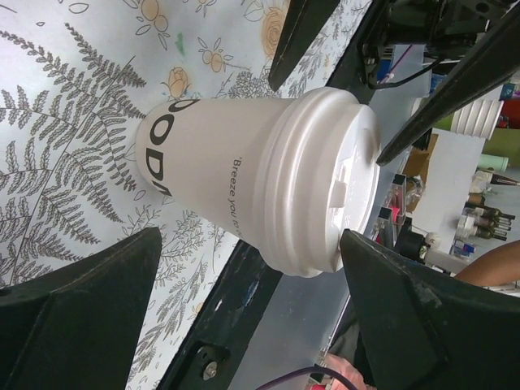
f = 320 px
Seen in this image, does the gripper lie right or left of the white lid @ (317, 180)?

left

Would moving right or moving left take the gripper toward the cup?

right

